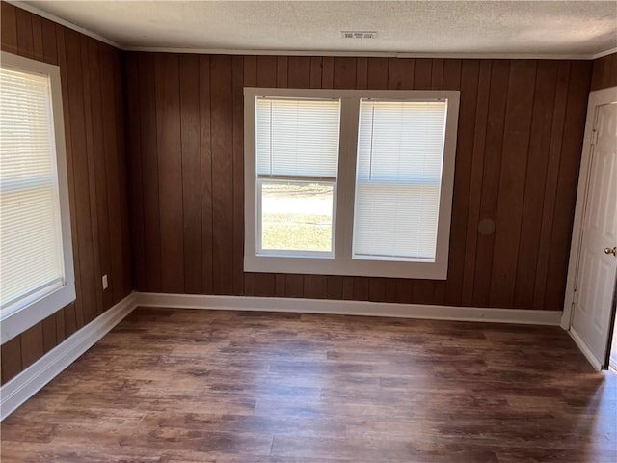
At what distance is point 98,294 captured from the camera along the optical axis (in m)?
3.73

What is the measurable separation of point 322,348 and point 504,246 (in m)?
1.86

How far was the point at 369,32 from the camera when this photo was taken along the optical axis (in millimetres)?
3119

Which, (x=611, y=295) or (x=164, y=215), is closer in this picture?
(x=611, y=295)

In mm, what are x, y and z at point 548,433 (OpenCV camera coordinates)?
(1353, 1141, 2635)

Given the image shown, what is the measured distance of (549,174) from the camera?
3.97 meters

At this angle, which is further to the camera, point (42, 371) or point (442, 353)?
point (442, 353)

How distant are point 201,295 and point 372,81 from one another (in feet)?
8.14

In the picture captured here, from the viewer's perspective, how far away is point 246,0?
8.09ft

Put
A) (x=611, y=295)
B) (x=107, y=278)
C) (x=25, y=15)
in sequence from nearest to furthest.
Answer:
(x=25, y=15) < (x=611, y=295) < (x=107, y=278)

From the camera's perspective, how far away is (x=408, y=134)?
4.00 meters

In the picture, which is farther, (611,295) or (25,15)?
(611,295)

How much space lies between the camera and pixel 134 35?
347 centimetres

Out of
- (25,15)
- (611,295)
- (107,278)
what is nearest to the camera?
(25,15)

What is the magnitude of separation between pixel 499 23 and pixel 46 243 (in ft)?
10.3

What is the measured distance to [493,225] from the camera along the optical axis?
161 inches

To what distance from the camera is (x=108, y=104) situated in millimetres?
3783

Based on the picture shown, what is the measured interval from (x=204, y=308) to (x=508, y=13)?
338 centimetres

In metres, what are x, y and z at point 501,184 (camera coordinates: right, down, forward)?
(1.67, -0.40, 4.02)

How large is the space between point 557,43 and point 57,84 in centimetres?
345

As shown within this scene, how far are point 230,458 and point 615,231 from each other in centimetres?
296

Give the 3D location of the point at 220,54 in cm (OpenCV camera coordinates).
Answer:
(-75, -150, 396)

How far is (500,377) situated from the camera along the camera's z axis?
3.24 metres
